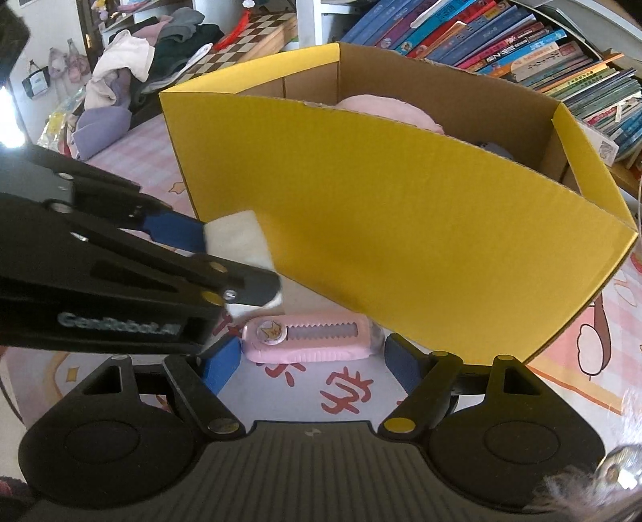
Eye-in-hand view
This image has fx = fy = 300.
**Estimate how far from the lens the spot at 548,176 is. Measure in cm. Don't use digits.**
Seventeen centimetres

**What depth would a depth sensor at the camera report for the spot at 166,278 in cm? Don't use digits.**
Eight centimetres

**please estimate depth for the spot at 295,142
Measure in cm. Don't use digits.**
Eleven centimetres

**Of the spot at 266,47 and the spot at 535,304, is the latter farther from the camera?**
No

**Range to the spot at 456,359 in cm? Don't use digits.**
Nine centimetres

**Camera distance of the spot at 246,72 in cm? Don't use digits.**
Eighteen centimetres

